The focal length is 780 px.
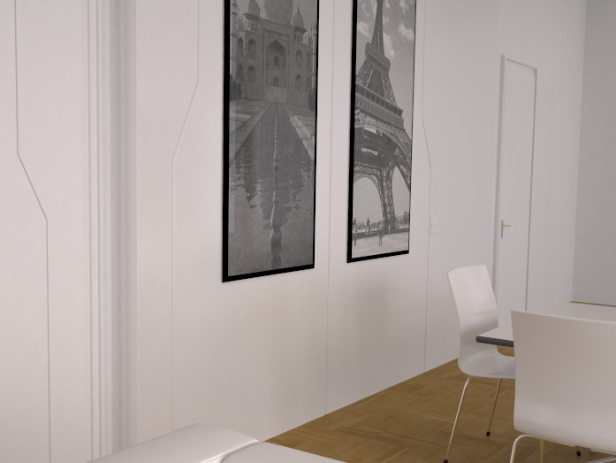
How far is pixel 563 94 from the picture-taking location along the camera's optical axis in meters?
8.42

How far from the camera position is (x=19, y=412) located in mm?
3018

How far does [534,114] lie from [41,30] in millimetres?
5643

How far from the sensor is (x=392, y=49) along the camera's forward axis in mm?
4965

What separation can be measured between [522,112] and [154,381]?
16.7 feet

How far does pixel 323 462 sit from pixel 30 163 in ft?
6.61

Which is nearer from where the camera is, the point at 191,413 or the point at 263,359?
the point at 191,413

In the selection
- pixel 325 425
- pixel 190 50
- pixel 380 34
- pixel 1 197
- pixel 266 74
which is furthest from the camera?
pixel 380 34

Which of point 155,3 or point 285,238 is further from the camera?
point 285,238

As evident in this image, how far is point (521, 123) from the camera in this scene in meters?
7.38

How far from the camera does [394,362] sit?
5264 mm

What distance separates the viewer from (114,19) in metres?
3.28

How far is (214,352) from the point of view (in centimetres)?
373

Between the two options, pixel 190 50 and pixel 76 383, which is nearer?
pixel 76 383

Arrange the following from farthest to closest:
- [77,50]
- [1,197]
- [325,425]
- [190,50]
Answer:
[325,425] > [190,50] > [77,50] > [1,197]

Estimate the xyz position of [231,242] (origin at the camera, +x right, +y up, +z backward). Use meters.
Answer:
(-0.37, -0.05, -3.76)

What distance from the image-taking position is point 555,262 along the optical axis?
28.0ft

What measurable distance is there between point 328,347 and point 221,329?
991 mm

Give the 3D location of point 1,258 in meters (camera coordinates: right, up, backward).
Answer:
(-1.17, -0.10, -2.92)

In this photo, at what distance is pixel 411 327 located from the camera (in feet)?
17.9

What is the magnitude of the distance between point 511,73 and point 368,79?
279cm

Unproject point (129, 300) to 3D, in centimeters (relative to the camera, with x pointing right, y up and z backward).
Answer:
(-77, -30, -332)

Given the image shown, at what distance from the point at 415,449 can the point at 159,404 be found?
1.40 meters
